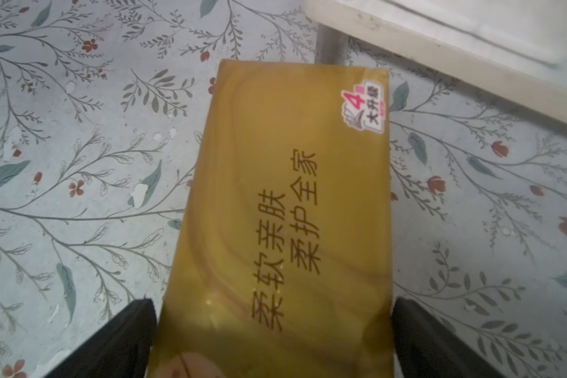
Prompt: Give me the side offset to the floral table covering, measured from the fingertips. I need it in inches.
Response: left 7.4 inches

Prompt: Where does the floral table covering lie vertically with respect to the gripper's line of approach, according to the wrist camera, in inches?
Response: up 3.1 inches

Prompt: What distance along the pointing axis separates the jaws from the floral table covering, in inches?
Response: 7.6 inches

